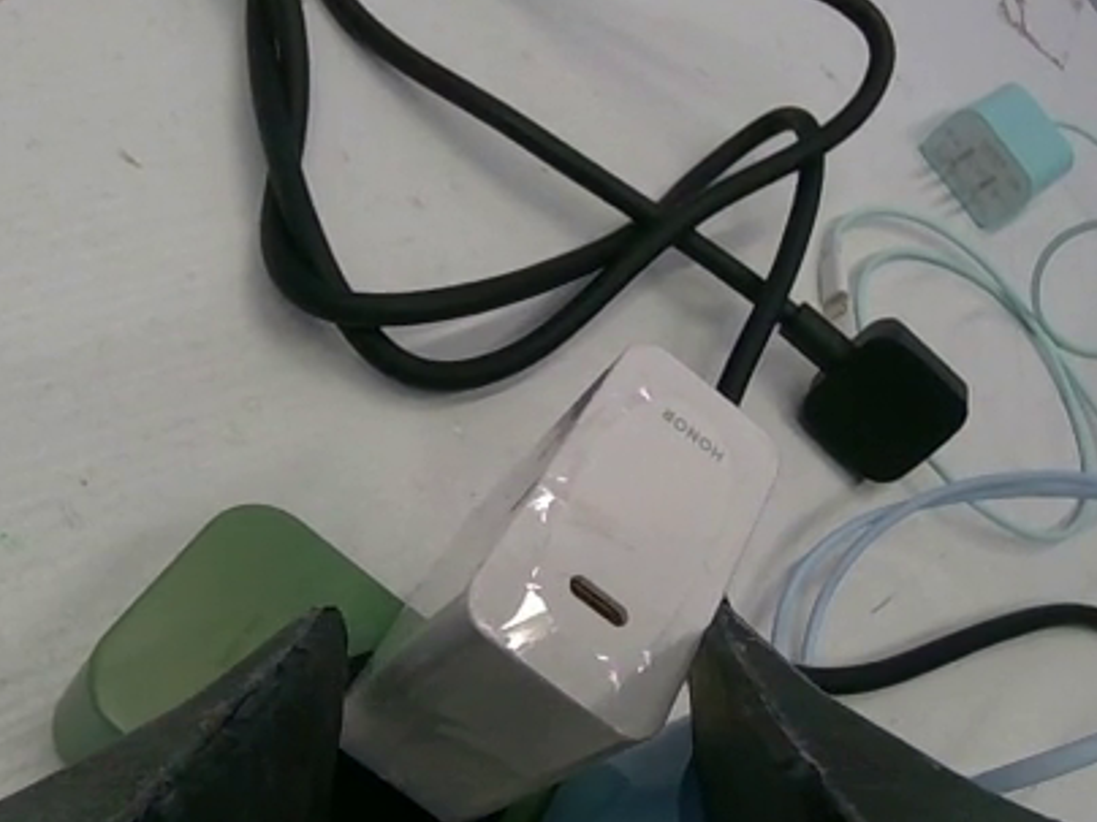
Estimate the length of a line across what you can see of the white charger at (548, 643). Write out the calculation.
Real size ≈ 7.6 cm
Edges: (432, 815), (719, 394)
Size in pixels = sqrt((719 - 432)^2 + (815 - 394)^2) = 510 px
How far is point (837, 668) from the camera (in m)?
0.253
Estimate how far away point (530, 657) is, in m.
0.119
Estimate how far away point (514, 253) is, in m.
0.267
